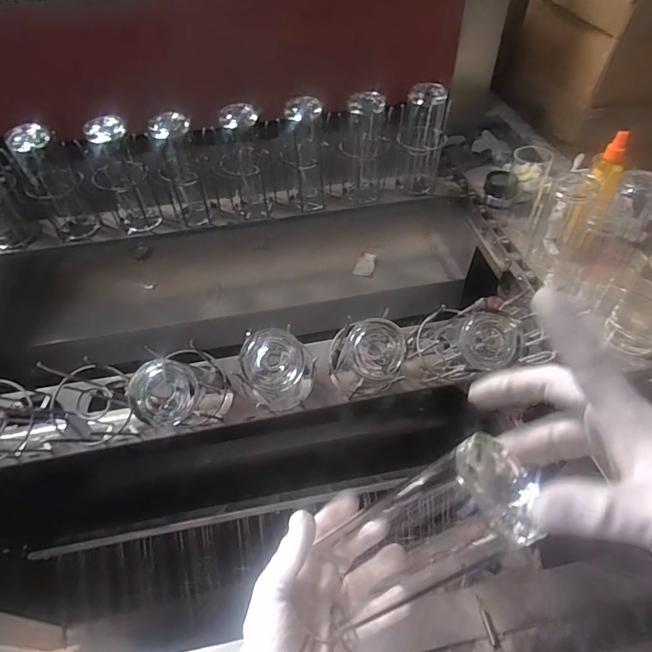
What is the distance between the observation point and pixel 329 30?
107.5 cm

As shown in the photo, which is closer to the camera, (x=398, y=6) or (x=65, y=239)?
(x=65, y=239)

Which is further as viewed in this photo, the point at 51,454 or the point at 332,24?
the point at 332,24

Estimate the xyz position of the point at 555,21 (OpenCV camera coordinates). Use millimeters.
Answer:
(549, -730, 1017)

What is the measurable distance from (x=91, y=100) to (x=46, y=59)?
10.7 centimetres

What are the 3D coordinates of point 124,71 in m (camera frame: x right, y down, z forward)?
(-0.447, -0.564, 0.949)

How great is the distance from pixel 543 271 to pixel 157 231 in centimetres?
75.1

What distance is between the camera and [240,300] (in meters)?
0.949

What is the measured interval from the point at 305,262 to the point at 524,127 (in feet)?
2.230

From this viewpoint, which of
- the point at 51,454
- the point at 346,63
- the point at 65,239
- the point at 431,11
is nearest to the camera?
the point at 51,454

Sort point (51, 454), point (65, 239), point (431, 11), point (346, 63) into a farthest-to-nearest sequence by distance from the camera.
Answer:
point (346, 63)
point (431, 11)
point (65, 239)
point (51, 454)

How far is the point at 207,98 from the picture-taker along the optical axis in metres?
1.056

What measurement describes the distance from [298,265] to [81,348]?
511mm

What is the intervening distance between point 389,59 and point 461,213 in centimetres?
48.4

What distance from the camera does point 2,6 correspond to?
819 millimetres

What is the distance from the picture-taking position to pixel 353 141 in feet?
2.697

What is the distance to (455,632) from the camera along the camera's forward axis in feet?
1.896

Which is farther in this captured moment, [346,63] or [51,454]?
[346,63]

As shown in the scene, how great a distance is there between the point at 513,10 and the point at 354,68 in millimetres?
493

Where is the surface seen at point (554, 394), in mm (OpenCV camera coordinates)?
(144, 43, 268)

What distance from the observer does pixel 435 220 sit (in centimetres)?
106.7

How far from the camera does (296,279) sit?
103.0 centimetres

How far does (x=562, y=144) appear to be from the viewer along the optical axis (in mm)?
1051
